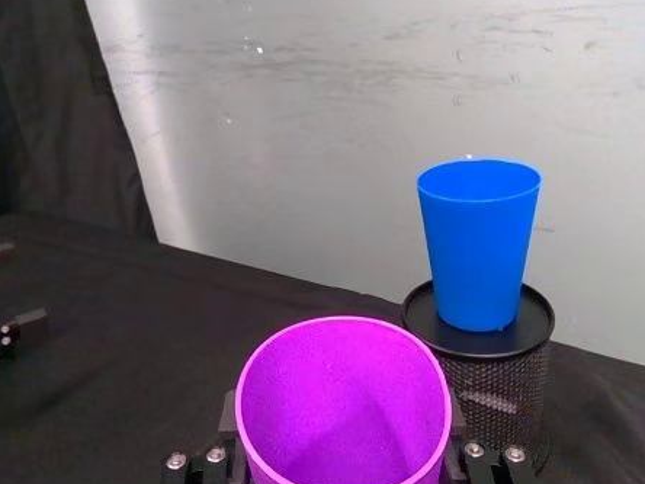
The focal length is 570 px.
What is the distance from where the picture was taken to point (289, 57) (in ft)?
2.680

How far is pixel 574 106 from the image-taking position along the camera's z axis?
0.647m

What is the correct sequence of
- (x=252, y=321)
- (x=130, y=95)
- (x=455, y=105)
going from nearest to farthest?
(x=252, y=321) < (x=455, y=105) < (x=130, y=95)

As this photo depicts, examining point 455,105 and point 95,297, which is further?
point 455,105

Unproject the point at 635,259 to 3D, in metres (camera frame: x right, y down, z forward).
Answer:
(0.368, 0.020, 0.687)

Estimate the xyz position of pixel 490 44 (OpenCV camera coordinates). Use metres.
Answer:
(0.195, -0.231, 0.666)

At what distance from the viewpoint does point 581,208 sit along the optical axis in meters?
0.693

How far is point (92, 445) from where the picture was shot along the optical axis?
1.304 feet

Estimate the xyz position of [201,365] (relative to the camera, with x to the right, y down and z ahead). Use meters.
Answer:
(-0.100, 0.101, 0.469)

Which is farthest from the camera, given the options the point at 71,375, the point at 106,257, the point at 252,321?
the point at 106,257

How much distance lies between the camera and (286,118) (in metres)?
0.866

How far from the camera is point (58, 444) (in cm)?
39.9

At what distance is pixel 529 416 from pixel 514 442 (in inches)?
0.67

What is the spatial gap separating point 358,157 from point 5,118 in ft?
1.758

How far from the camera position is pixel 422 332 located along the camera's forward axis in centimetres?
32.3

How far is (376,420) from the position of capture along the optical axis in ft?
0.547

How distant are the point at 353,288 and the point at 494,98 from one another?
15.41 inches

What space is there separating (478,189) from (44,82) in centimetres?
77.3

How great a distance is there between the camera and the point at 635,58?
1.957 feet

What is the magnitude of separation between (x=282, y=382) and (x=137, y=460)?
27.3 cm

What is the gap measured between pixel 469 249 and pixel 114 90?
2.967ft

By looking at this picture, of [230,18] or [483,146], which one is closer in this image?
[483,146]
